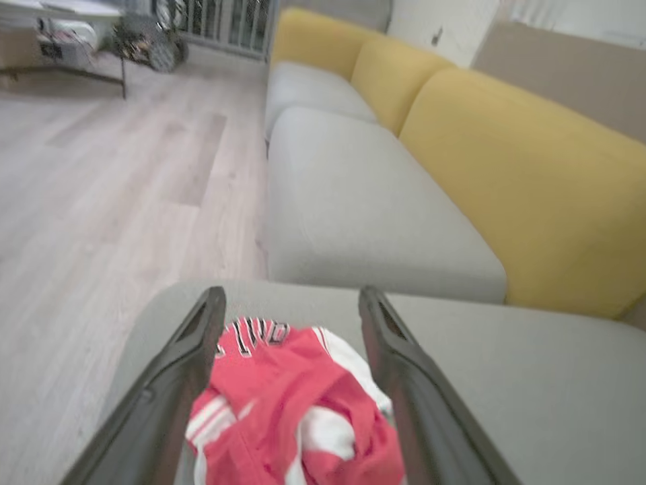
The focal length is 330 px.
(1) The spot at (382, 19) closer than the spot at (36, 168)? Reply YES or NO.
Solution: NO.
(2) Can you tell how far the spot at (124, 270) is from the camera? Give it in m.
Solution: Around 0.96 meters.
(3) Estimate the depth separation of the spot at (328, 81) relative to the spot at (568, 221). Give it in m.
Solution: Around 1.40 meters.
